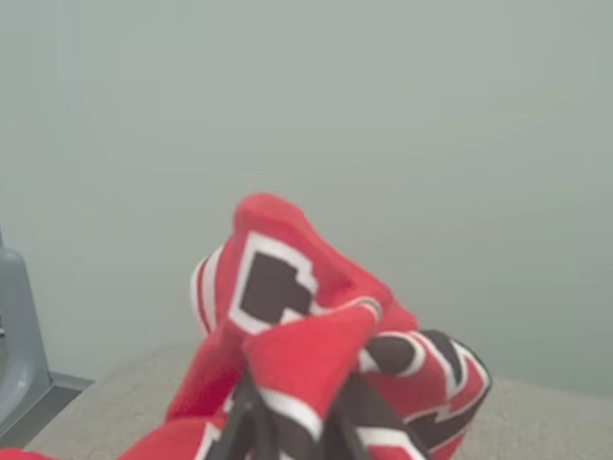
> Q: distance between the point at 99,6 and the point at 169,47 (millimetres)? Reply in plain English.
The distance is about 71 mm.
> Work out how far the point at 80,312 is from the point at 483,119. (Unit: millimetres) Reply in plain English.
Close to 488 mm.
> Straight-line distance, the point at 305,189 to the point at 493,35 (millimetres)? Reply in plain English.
Looks like 205 mm.
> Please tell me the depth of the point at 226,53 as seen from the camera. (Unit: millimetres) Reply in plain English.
I'd estimate 637 mm.
